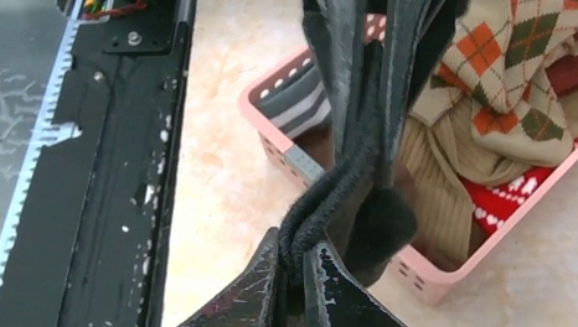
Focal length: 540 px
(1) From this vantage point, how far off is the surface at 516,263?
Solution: about 403 millimeters
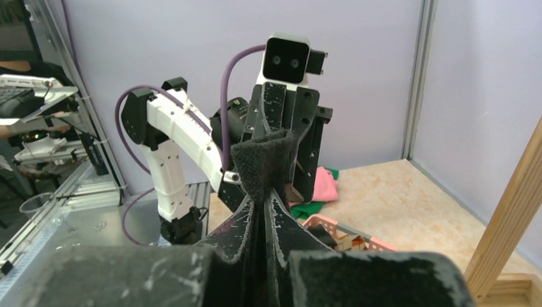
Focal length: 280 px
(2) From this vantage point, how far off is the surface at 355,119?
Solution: about 947 millimeters
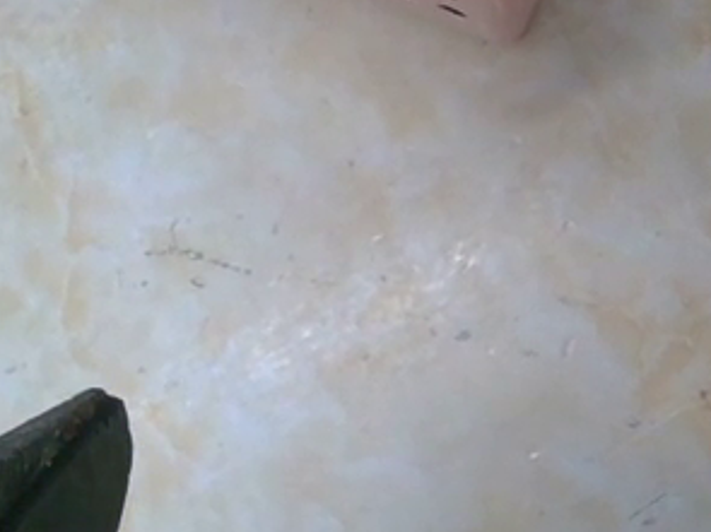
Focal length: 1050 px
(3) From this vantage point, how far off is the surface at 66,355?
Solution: about 309 millimeters
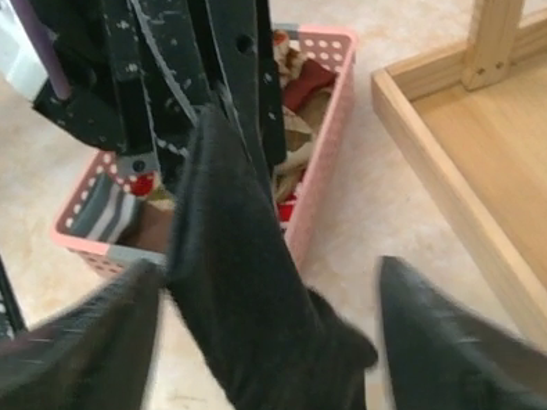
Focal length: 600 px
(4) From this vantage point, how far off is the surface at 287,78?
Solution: about 606 millimeters
